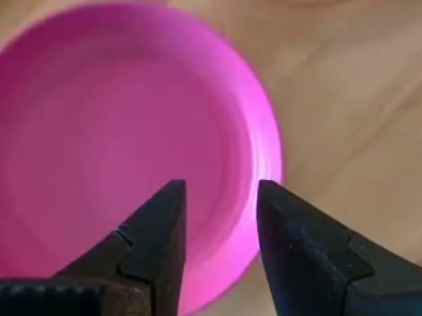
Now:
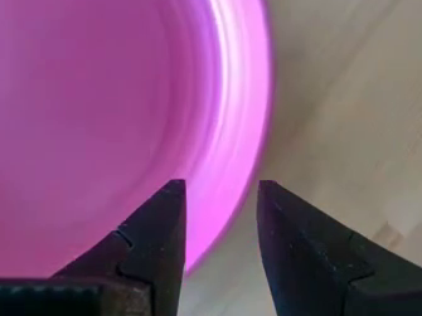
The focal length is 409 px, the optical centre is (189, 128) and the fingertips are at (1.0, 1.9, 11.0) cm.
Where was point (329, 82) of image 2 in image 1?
[327, 181]
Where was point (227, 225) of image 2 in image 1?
[248, 266]
